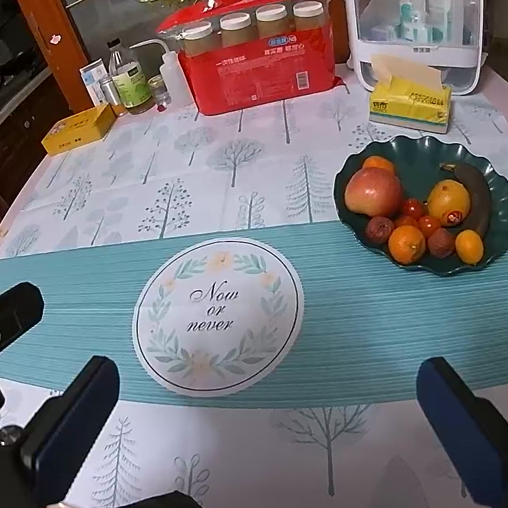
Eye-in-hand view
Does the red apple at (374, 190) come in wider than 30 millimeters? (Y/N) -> Y.
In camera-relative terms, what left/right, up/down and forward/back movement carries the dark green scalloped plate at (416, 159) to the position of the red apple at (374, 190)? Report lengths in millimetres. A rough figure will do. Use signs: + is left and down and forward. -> 96, 67, -90
